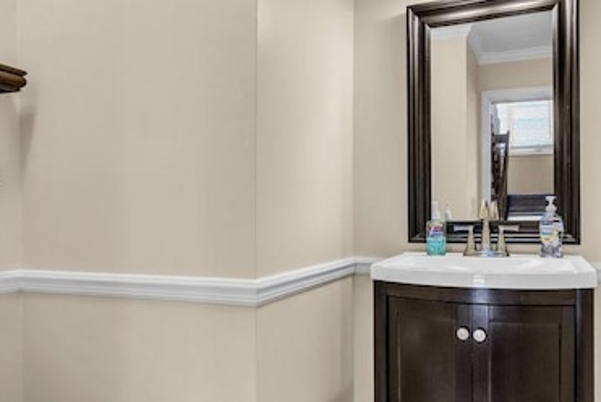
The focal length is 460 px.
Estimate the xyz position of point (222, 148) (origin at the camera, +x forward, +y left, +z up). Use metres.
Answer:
(1.44, 0.22, 0.16)

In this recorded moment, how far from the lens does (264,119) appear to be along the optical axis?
144 centimetres

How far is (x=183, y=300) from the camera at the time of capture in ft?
4.89

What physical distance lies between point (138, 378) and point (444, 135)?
4.74ft

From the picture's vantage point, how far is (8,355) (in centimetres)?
180

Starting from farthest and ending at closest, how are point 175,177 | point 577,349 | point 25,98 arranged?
point 25,98 > point 175,177 > point 577,349

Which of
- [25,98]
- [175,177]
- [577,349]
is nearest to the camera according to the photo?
[577,349]

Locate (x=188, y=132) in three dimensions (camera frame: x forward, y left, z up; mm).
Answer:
(1503, 334, 211)

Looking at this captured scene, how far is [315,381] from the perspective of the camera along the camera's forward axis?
1.69m

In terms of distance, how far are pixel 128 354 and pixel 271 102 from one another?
0.94 metres

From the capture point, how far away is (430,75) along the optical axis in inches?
75.0

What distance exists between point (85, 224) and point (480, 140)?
1.51m

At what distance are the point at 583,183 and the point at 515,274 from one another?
668mm

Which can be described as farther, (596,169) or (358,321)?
(358,321)

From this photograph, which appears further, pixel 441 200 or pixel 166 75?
pixel 441 200

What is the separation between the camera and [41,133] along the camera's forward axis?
1809mm

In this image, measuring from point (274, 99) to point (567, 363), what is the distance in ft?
3.86

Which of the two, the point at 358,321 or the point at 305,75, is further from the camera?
the point at 358,321

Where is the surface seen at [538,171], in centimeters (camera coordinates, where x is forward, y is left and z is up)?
(172, -95, 12)

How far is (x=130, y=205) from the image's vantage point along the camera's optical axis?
160 centimetres

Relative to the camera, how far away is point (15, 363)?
182 cm

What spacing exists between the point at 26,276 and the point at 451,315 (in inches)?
59.2

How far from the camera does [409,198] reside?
75.4 inches
